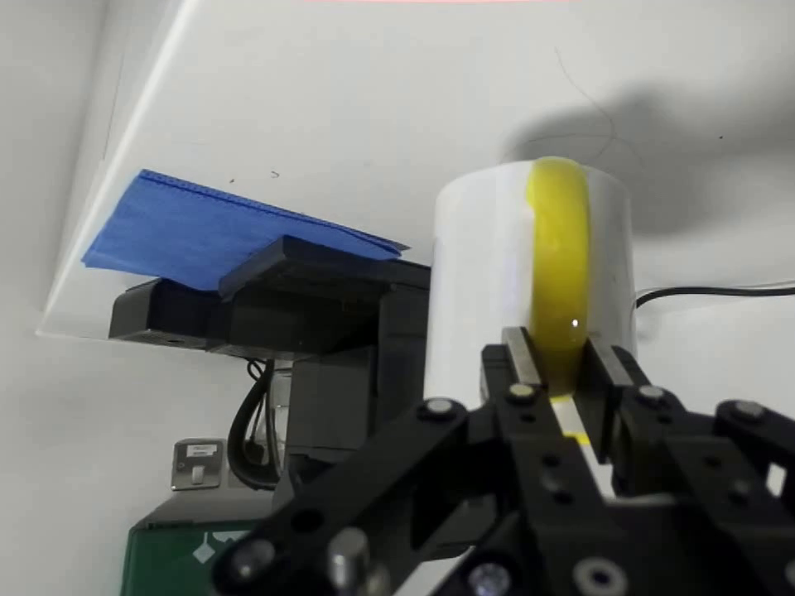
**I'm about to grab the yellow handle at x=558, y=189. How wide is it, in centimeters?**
My estimate is 1.6 cm.

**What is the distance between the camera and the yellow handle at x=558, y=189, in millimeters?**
Roughly 166 mm.

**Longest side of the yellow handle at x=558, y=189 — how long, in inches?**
It comes to about 2.8 in.

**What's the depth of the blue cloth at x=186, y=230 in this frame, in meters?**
The blue cloth at x=186, y=230 sits about 0.436 m away.

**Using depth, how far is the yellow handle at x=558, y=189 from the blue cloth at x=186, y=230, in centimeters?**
Just about 35.5 cm.

